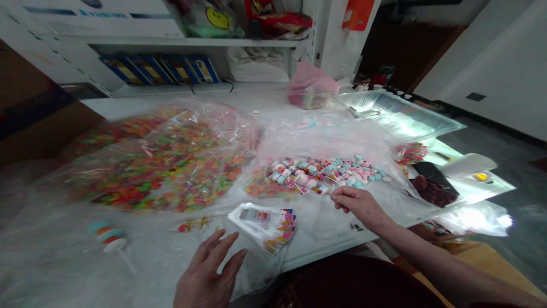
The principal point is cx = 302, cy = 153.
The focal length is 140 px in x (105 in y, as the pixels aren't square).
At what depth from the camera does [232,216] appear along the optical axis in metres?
0.349

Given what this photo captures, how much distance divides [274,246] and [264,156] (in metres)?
0.287

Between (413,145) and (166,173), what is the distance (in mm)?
813

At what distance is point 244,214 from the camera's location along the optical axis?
35.2 cm

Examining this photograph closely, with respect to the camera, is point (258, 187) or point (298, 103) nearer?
point (258, 187)

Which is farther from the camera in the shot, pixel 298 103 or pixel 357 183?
pixel 298 103

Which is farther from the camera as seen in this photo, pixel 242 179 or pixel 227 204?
pixel 242 179

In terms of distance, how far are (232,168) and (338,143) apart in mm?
372

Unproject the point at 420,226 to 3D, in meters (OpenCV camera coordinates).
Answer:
(0.490, 0.400, 0.570)

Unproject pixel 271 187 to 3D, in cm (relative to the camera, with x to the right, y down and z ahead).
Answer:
(-8.9, 13.1, 40.3)

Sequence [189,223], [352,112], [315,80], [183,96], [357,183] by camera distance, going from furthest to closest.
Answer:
[183,96]
[315,80]
[352,112]
[357,183]
[189,223]

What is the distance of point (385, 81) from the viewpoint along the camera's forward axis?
122.8 cm

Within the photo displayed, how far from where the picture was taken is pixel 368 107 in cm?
80.7

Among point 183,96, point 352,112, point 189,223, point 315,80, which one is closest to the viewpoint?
point 189,223

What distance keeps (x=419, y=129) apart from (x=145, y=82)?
1.615 meters

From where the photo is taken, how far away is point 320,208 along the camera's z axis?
14.82 inches

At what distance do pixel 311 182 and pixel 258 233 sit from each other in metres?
0.205

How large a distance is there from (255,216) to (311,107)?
73.6 centimetres

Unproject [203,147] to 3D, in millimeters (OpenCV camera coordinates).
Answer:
(-349, -33, 484)

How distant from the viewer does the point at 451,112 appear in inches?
80.17

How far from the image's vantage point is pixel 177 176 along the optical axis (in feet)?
1.387

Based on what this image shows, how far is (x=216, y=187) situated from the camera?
1.283 ft

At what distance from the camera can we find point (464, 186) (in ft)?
1.445
